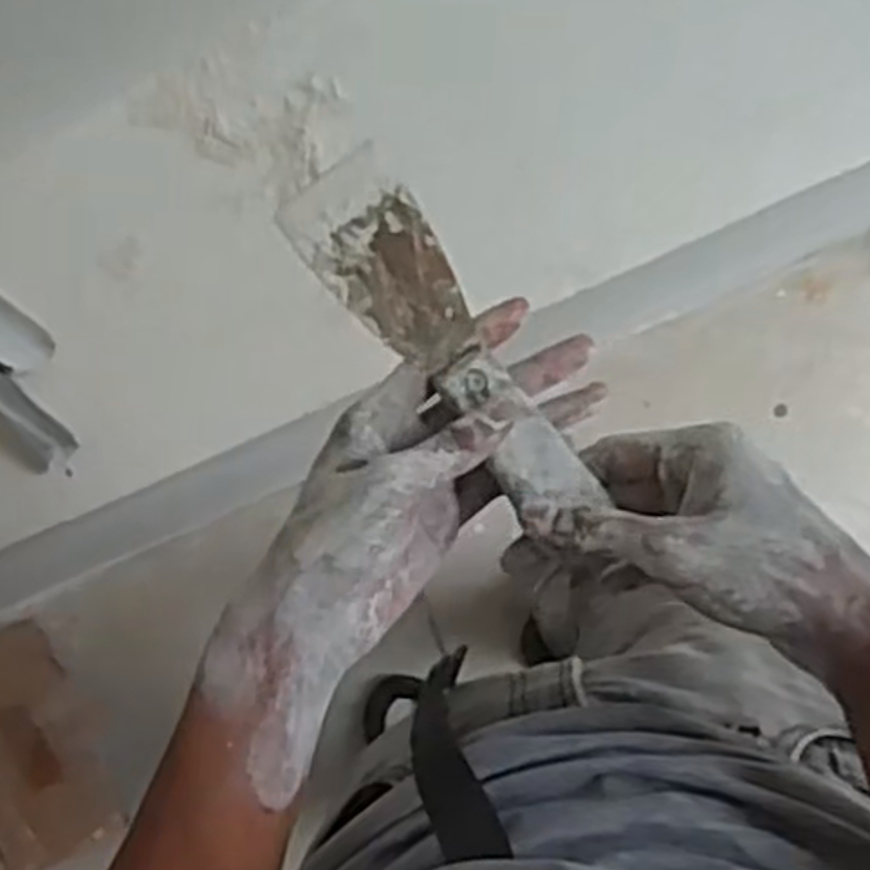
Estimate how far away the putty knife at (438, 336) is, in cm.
48.2
